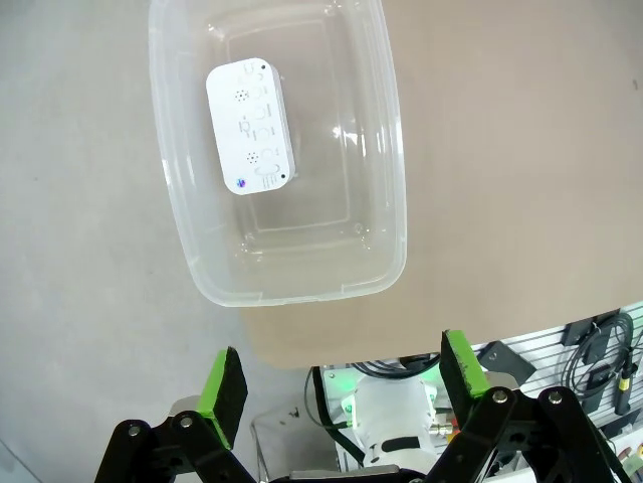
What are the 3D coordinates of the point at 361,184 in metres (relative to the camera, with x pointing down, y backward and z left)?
(-0.071, -0.413, -0.046)

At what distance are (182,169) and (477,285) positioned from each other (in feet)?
1.251

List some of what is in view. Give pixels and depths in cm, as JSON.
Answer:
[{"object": "rounded rectangle", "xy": [249, 127], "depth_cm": 34.4}, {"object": "tub walls", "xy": [301, 286], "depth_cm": 36.4}]

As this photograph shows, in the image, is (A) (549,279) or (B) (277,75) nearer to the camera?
(B) (277,75)

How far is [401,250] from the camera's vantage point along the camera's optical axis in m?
0.335

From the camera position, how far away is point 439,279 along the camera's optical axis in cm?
44.8

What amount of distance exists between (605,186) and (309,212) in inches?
16.39

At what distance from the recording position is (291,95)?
382 millimetres

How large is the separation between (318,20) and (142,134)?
1.110m

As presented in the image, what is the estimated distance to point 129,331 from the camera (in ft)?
4.898

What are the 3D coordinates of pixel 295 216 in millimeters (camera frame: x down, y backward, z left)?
(-35, -427, 30)

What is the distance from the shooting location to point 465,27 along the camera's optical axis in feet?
1.138

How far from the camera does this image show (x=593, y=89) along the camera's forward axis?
0.355 metres

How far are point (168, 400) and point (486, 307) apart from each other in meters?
1.682

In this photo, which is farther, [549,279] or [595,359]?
[595,359]

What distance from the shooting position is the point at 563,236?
42.2 centimetres

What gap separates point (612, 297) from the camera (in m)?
0.450

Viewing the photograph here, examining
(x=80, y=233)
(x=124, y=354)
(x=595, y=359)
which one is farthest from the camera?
(x=124, y=354)
